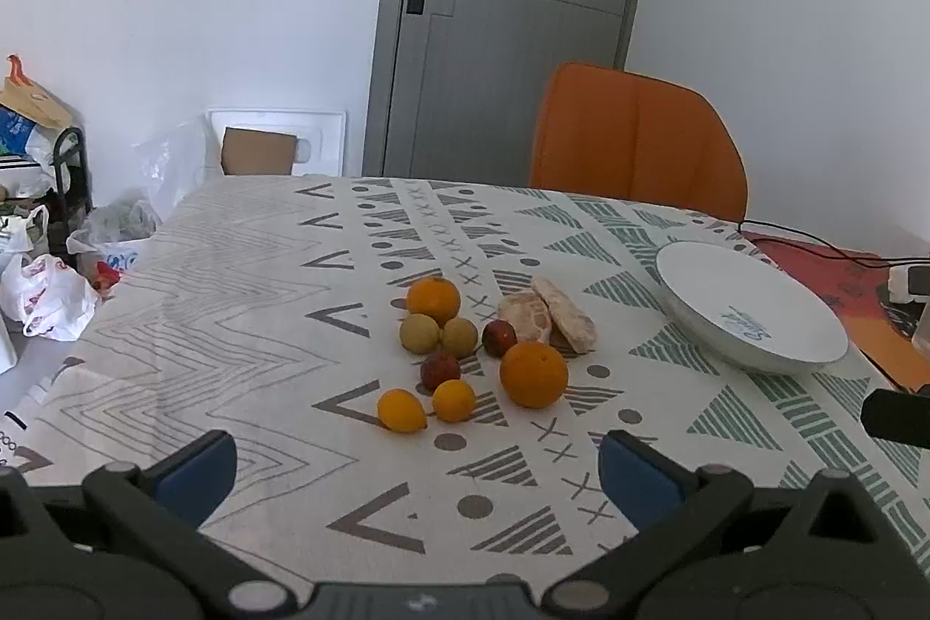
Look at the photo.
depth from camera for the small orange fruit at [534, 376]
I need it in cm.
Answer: 32.3 cm.
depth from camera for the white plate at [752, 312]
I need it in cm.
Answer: 47.6 cm.
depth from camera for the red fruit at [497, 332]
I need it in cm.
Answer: 37.0 cm.
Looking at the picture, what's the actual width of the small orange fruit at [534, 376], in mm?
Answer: 43 mm.
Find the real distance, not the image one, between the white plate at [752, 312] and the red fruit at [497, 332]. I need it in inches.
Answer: 11.7 in.
